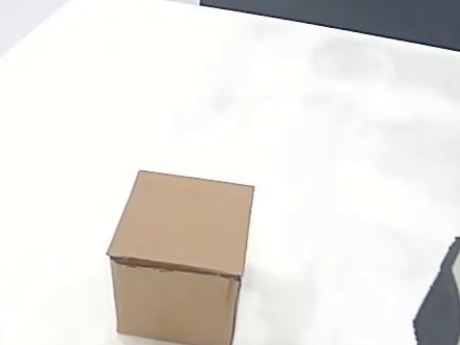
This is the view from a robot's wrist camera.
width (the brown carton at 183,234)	0.080 m
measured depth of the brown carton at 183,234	0.306 m
